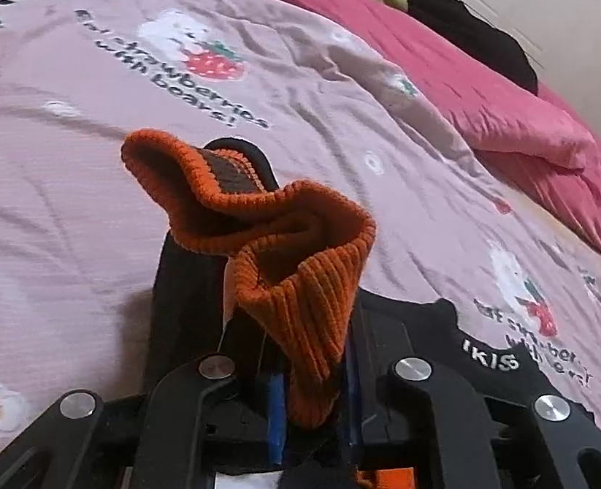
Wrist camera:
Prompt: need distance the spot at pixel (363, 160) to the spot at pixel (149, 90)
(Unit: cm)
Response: roughly 28.8 cm

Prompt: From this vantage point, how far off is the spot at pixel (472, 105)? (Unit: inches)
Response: Maybe 32.9 in.

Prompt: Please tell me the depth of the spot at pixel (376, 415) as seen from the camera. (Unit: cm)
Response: Roughly 7.1 cm.

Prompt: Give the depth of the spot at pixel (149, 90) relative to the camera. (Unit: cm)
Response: The depth is 42.4 cm.

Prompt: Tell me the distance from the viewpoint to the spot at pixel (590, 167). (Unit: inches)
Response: About 41.5 in.

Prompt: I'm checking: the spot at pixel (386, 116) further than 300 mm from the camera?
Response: yes

